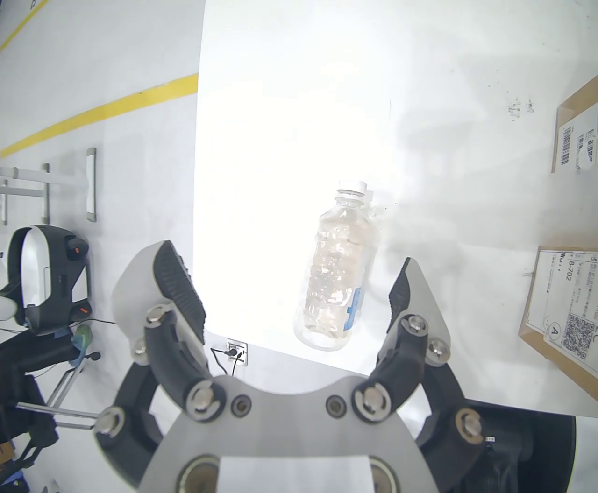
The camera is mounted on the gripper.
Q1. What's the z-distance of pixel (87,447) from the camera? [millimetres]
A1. ~1684 mm

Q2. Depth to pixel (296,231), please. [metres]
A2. ~0.296 m

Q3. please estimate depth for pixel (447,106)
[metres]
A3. ~0.226 m

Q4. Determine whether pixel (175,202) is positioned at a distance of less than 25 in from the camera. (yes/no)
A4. no

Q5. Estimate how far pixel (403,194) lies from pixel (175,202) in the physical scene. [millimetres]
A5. ~1184 mm

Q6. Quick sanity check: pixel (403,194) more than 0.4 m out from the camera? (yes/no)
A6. no

